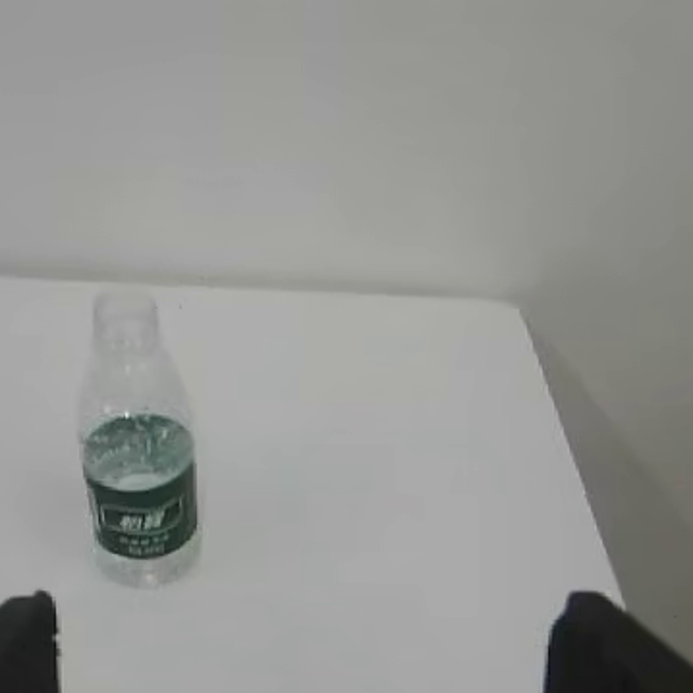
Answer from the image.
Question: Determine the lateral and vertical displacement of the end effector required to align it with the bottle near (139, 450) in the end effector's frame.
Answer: Left: 2.9 in, down: 5.2 in.

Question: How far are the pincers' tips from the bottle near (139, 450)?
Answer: 14.1 in.

